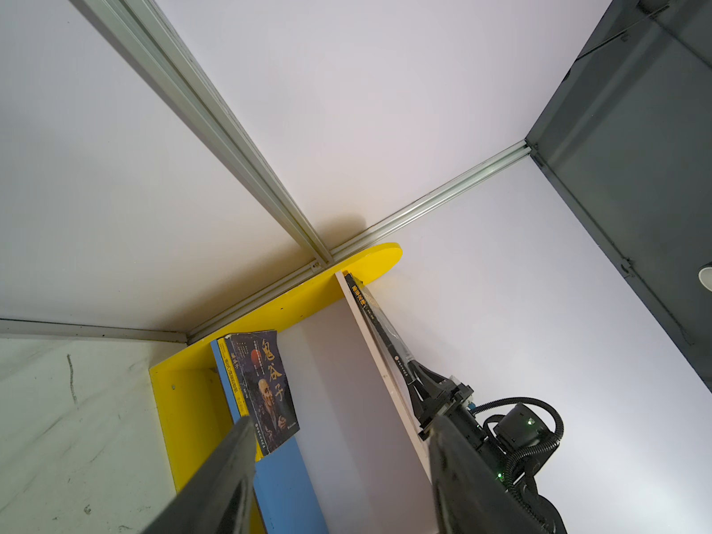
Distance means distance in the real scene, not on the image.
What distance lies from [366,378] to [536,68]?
2.107 ft

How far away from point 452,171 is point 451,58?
333mm

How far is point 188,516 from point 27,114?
0.317 m

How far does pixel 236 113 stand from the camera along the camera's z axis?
0.299 m

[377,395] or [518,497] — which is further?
[377,395]

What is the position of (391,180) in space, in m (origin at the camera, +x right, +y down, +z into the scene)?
(0.069, -0.160, 0.591)

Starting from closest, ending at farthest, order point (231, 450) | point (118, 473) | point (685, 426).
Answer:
point (231, 450) < point (118, 473) < point (685, 426)

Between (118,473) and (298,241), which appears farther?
(298,241)

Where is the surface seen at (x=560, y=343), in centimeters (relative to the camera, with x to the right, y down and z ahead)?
(43.9, 15.3, 66.2)

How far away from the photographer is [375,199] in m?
0.630

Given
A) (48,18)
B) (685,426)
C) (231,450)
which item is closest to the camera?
(231,450)

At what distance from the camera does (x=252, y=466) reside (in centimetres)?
8.9

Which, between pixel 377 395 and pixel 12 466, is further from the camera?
pixel 377 395

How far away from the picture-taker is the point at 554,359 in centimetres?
65.8

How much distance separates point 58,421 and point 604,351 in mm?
948

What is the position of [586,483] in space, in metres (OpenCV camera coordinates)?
(0.447, 0.394, 0.606)

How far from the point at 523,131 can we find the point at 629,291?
0.398 m

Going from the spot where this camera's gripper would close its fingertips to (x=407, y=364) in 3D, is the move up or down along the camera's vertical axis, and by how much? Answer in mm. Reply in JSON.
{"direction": "down", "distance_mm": 114}

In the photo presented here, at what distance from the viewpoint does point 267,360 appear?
0.647m

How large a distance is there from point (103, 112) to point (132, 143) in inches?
1.44

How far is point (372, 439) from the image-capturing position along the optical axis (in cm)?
67.0

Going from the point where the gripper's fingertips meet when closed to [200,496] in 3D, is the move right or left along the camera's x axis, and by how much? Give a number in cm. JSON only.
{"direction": "left", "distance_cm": 2.9}

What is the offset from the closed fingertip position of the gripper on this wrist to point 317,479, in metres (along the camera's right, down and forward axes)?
(-0.082, 0.390, 0.572)

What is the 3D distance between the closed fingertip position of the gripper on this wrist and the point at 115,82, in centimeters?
30.1

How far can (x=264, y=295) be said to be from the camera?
0.751m

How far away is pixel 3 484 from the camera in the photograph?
1.010ft

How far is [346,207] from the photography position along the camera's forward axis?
59.6cm
